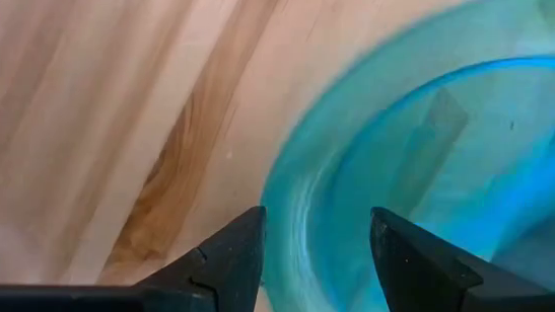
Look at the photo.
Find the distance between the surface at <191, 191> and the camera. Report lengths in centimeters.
9.6 cm
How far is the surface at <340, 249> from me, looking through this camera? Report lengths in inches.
5.3 in
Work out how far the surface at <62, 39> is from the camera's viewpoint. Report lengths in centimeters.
7.3 cm
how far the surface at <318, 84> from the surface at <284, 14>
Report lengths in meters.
0.024 m
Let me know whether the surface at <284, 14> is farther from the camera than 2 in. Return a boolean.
True
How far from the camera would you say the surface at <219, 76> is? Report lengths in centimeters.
9.2 cm
